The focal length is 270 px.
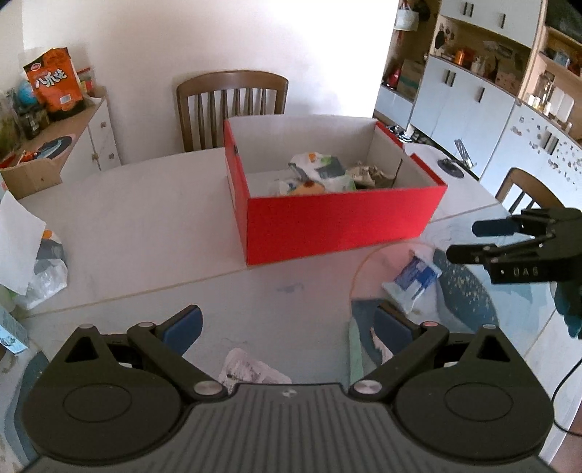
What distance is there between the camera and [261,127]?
41.1 centimetres

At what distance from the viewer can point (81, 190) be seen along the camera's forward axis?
0.404 metres

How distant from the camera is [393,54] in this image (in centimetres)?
231.5

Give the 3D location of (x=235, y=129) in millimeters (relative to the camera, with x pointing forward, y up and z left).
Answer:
(399, 177, 84)

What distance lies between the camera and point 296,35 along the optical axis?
0.889 m

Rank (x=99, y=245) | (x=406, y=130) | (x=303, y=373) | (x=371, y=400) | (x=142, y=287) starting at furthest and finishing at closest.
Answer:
1. (x=406, y=130)
2. (x=99, y=245)
3. (x=142, y=287)
4. (x=303, y=373)
5. (x=371, y=400)

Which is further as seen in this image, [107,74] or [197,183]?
[107,74]

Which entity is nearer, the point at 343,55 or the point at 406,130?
the point at 343,55

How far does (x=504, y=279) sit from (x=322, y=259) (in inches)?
9.22

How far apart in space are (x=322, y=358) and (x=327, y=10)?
4.054ft

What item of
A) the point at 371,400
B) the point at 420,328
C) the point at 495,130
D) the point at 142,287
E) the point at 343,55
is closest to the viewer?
the point at 371,400

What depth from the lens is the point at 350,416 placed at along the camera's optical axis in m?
0.049

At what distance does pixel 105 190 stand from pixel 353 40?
3.879ft

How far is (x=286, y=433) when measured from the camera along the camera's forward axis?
1.76 inches

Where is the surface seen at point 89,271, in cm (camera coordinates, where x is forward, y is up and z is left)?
(29.6, -3.9, 27.0)

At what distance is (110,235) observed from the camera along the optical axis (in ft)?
1.121

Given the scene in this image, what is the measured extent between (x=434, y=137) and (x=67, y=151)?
270.4 cm

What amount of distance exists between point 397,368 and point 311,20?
4.063ft

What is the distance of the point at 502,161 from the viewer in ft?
5.189

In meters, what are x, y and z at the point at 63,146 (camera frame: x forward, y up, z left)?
(0.465, 0.234, 0.551)

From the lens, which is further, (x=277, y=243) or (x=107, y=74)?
(x=107, y=74)

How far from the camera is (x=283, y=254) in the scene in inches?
13.24

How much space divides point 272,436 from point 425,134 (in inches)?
113.86
